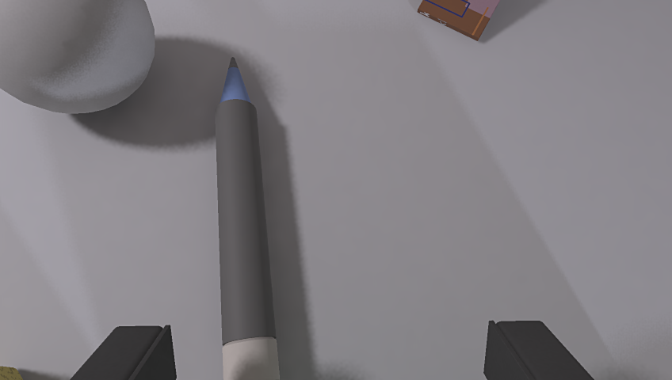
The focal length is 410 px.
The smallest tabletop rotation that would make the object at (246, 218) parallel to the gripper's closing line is 82 deg.
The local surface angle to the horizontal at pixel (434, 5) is 25 deg.
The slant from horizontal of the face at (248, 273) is 9 deg.
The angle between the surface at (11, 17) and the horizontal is 38 deg.
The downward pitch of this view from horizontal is 62 deg.
